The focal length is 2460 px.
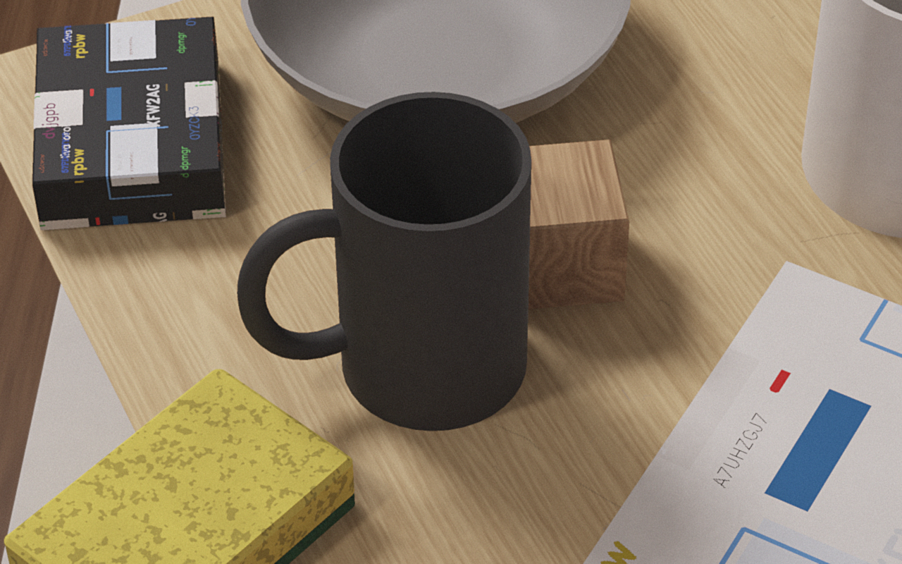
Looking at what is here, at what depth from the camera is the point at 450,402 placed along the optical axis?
2.857 feet

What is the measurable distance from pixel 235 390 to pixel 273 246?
0.06 metres

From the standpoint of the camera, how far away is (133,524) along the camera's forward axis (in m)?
0.82

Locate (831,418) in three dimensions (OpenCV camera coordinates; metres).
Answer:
(0.137, 0.049, 0.884)

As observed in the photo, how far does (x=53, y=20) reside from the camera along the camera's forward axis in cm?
205.0

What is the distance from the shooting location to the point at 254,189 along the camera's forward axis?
38.11 inches

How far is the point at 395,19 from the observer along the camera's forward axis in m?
1.03

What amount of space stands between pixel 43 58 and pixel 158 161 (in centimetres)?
7.9

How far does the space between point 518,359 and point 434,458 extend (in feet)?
0.15

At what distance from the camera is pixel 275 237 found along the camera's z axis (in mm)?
830

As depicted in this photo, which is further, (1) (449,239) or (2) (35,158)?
(2) (35,158)

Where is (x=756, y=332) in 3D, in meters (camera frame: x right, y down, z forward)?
(0.114, 0.019, 0.913)

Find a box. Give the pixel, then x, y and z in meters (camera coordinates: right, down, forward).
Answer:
[127,123], at (-0.126, -0.062, 0.956)

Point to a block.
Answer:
(576, 225)

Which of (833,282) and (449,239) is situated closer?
(449,239)

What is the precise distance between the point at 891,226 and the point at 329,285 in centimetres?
21.7

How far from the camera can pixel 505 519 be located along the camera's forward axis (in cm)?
85.4

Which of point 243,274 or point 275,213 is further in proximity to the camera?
point 275,213

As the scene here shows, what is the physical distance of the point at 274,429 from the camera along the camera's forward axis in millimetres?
849
